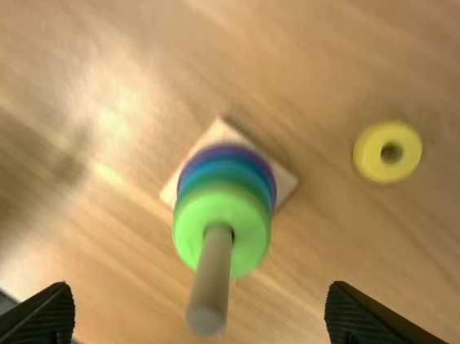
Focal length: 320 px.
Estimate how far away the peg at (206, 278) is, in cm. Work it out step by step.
Real size ≈ 1.4 cm
Opposite edges: (194, 277), (229, 281)
Size in the image = √((229 − 194)² + (281 − 277)²) = 35 px
Depth = focal length × real size ÷ size in the image = 320 × 1.4 ÷ 35 = 12.8 cm
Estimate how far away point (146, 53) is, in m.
0.262
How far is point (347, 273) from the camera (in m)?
0.286
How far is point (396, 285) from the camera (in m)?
0.284
